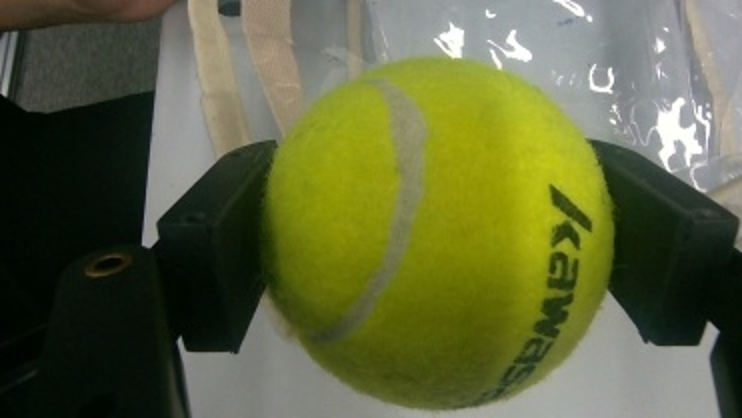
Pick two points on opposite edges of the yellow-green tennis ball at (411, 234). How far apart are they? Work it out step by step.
Actual span ≈ 6.3 cm
Endpoints: (269, 234), (613, 234)
Apparent span = 613 - 269 = 344 px
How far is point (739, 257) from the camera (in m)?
0.070
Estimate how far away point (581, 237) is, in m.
0.072
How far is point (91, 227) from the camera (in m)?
0.394
